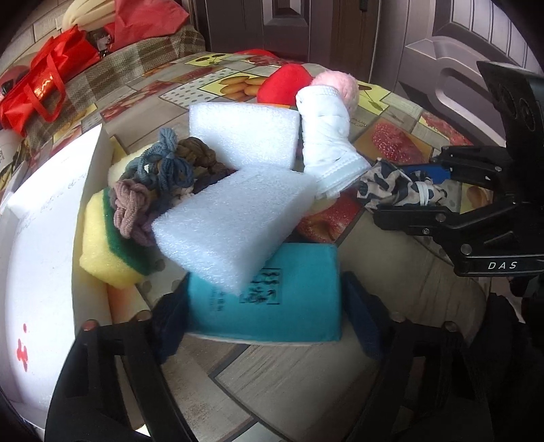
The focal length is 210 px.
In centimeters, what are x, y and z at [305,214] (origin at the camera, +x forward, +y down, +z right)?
(14.5, -0.6, 2.5)

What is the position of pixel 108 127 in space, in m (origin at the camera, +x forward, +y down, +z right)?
(0.254, -0.164, -0.277)

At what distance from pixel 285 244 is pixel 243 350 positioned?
6.3 centimetres

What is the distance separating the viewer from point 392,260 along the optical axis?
4.85 inches

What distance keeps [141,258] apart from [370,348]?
13.2 cm

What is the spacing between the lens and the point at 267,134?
0.14 metres

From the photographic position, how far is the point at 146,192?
0.341ft

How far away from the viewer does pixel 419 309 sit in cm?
10.2

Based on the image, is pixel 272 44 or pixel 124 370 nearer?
pixel 124 370

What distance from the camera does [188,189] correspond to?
130 mm

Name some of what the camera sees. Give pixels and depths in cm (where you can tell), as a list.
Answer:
- teal tissue pack (272, 299): 8.8 cm
- dark door (306, 24)
- yellow-green sponge (105, 245): 8.7 cm
- open white box (44, 238)
- white foam block (235, 217): 9.3 cm

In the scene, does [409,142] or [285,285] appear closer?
[285,285]

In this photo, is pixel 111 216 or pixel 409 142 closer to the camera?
pixel 111 216

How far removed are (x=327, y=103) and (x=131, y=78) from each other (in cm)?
73.9

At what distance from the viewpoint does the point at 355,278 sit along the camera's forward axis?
3.91 inches

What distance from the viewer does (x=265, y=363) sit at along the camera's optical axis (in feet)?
0.31

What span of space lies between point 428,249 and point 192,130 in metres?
0.21

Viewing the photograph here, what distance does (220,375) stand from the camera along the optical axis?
3.54 inches
